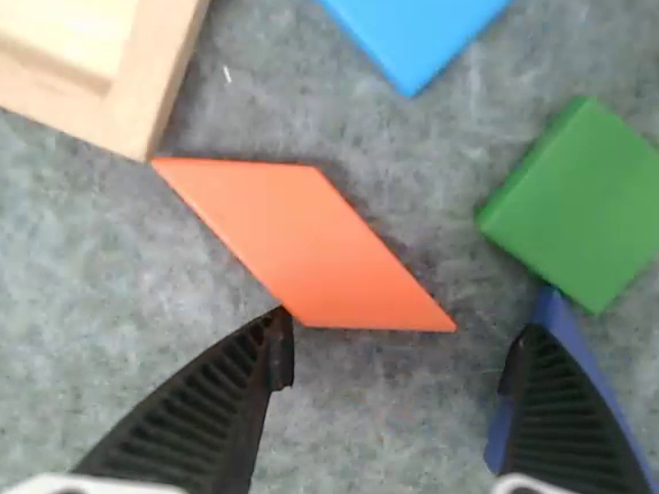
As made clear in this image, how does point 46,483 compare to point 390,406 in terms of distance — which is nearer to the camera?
point 46,483

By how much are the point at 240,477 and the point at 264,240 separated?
0.151 ft

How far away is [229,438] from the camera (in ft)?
0.281

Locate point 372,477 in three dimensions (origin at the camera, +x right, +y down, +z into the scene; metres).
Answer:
(0.011, 0.059, 0.134)

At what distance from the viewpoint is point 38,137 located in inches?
4.42

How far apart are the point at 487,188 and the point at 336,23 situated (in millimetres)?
49

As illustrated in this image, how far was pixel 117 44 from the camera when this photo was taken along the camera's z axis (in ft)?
0.347

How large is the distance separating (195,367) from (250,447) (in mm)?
18

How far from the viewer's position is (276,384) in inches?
4.43

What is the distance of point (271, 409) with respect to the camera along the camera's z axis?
128mm

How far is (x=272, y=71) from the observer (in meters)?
0.111

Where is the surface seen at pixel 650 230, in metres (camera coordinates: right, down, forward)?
(0.071, -0.004, 0.114)

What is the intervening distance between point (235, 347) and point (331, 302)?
0.023 m

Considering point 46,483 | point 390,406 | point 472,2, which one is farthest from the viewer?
point 390,406

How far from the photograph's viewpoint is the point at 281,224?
110 millimetres

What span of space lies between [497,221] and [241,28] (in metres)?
0.068

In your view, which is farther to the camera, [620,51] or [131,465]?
[620,51]

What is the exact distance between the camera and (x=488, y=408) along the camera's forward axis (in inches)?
5.15

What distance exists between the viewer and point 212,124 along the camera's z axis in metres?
0.113

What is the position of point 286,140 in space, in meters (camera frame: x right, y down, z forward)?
(-0.010, -0.023, 0.114)

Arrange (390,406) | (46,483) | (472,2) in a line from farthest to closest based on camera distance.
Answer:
(390,406) > (472,2) > (46,483)

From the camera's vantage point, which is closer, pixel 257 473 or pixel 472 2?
pixel 472 2

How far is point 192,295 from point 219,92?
0.046 metres
